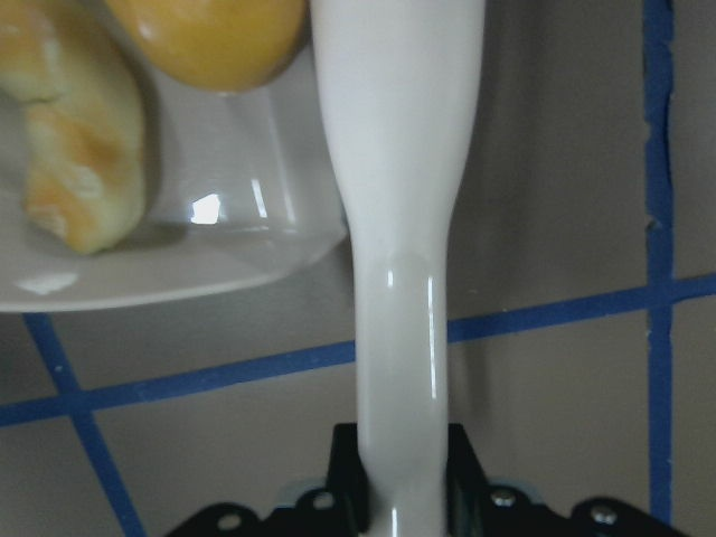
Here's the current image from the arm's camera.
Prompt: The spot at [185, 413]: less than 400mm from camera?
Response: Yes.

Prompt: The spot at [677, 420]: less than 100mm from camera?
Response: No.

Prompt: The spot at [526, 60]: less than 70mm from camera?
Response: No.

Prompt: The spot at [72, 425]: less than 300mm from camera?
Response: Yes.

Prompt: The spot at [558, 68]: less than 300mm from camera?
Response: Yes.

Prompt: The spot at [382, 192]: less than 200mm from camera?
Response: Yes.

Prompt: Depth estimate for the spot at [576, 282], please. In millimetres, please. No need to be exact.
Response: 200

